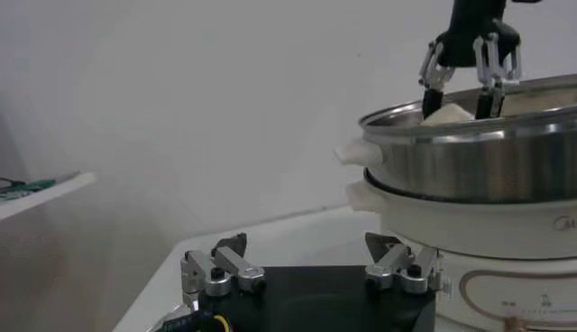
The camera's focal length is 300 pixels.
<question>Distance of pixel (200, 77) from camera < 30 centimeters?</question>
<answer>no</answer>
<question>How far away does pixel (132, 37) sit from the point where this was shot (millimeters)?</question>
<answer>614 millimeters</answer>
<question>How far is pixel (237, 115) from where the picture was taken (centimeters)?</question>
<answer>65 centimeters</answer>
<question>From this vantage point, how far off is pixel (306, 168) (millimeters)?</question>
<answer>678 millimeters</answer>
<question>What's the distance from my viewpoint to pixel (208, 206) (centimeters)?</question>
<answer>70 centimeters</answer>
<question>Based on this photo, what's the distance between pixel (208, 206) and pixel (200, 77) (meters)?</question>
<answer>0.29 meters</answer>
